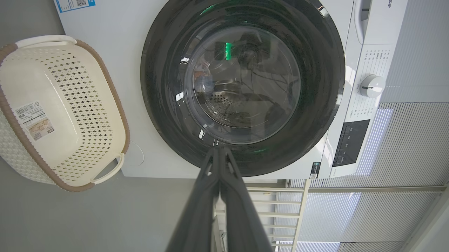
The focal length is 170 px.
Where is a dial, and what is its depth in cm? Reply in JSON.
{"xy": [372, 86], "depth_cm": 36.8}
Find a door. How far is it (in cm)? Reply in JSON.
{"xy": [326, 87], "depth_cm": 37.4}
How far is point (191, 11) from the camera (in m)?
0.343
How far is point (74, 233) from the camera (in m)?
0.440
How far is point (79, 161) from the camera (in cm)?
41.3
